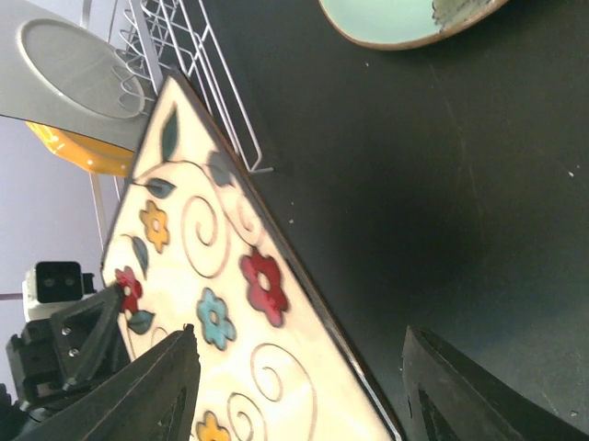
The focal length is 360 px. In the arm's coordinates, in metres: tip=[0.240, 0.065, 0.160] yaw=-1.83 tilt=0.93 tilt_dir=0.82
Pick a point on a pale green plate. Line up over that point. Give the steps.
Pale green plate: at (389, 25)
Going straight down, the gripper lands at: (521, 269)
Offset right in the image ~ -0.073 m
Offset up in the image ~ 0.150 m
Image right, in the arm's axes = (cos(yaw), sin(yaw)) = (cos(-1.83), sin(-1.83)) = (-0.256, -0.967)
Image up, in the arm's axes = (-sin(yaw), cos(yaw)) = (0.967, -0.256)
Move = offset right * image right + offset up * image up = -0.073 * (-0.256, -0.967) + 0.150 * (0.967, -0.256) = (0.164, 0.032) m
New position = tip + move = (0.240, 0.065) + (0.164, 0.032) = (0.404, 0.097) m
Distance to move = sqrt(0.164**2 + 0.032**2) = 0.167 m
Lined up already (within 0.02 m)? 0.167 >= 0.02, so no
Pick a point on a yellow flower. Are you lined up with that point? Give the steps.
Yellow flower: at (154, 218)
Going straight down, the gripper lands at: (521, 269)
Offset right in the image ~ -0.169 m
Offset up in the image ~ 0.028 m
Image right, in the arm's axes = (cos(yaw), sin(yaw)) = (cos(-1.83), sin(-1.83)) = (-0.256, -0.967)
Image up, in the arm's axes = (-sin(yaw), cos(yaw)) = (0.967, -0.256)
Move = offset right * image right + offset up * image up = -0.169 * (-0.256, -0.967) + 0.028 * (0.967, -0.256) = (0.070, 0.156) m
New position = tip + move = (0.240, 0.065) + (0.070, 0.156) = (0.310, 0.221) m
Distance to move = sqrt(0.070**2 + 0.156**2) = 0.171 m
Lined up (within 0.02 m)? 0.171 >= 0.02, so no
